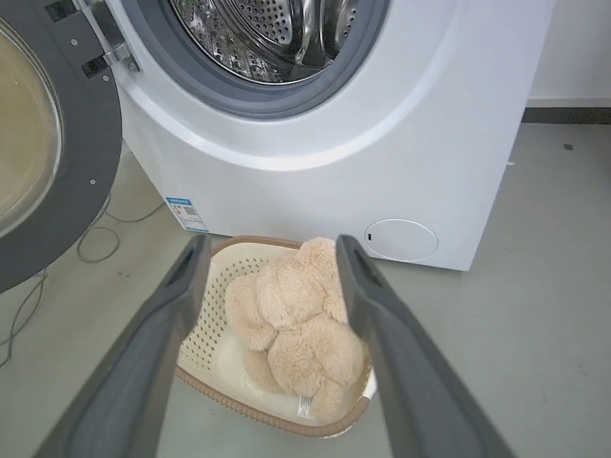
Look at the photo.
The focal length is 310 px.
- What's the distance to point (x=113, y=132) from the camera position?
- About 45.0 cm from the camera.
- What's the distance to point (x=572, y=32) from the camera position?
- About 68.6 cm from the camera.
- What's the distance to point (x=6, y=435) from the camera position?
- About 49.7 cm from the camera.
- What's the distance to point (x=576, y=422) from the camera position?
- About 42.6 cm from the camera.
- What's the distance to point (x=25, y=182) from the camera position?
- About 38.4 cm from the camera.
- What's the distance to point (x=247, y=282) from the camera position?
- About 49.0 cm from the camera.
